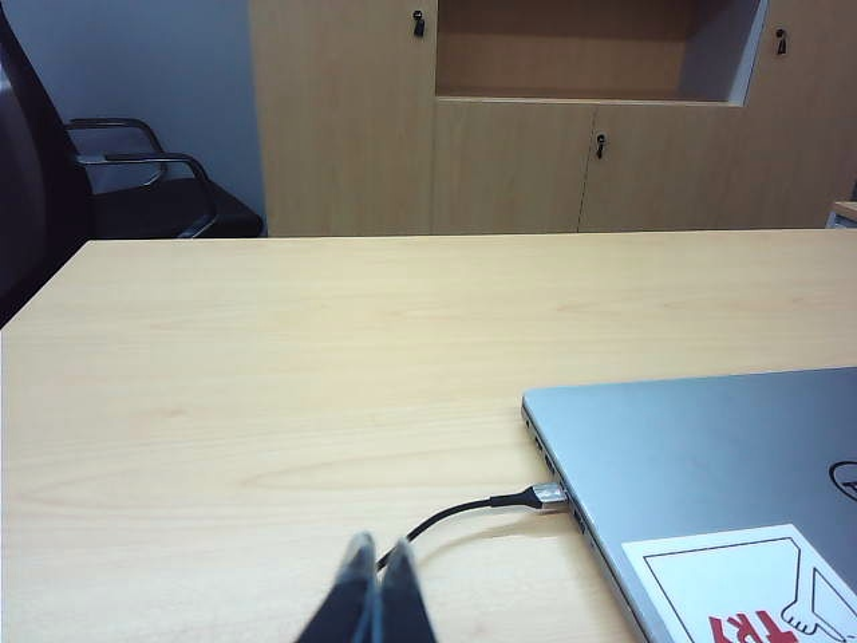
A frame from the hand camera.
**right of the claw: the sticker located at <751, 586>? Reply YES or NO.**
YES.

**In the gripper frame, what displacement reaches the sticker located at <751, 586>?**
Right: 14.4 cm / down: 15.0 cm / forward: 11.4 cm.

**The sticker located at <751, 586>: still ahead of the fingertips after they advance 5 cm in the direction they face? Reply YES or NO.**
YES.

